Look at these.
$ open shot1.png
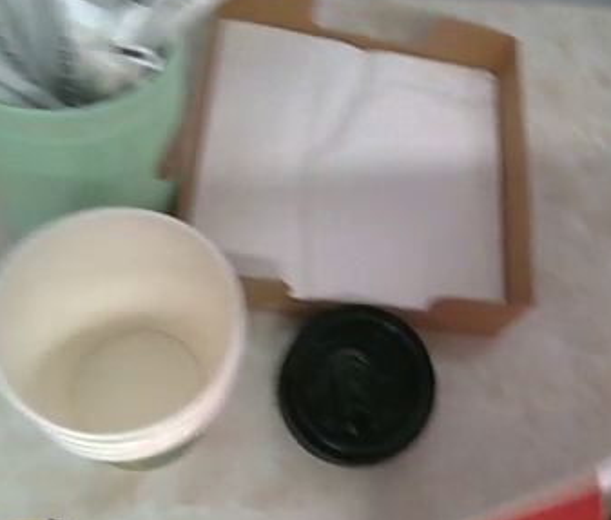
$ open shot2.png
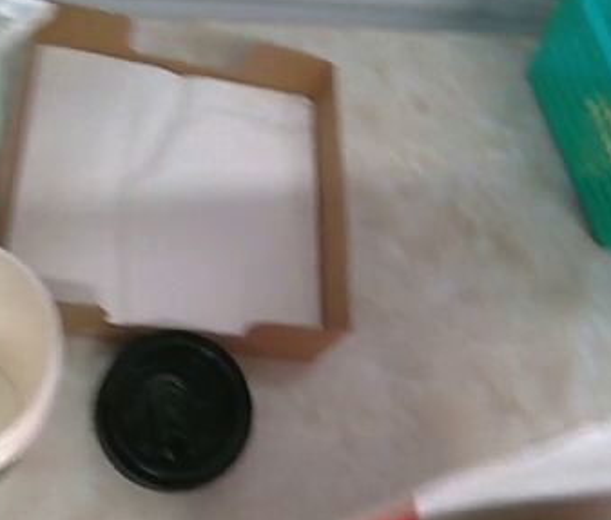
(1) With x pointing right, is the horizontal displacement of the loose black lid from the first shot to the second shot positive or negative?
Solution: negative
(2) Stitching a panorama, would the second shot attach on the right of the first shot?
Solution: yes
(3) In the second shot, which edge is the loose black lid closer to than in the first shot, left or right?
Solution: left
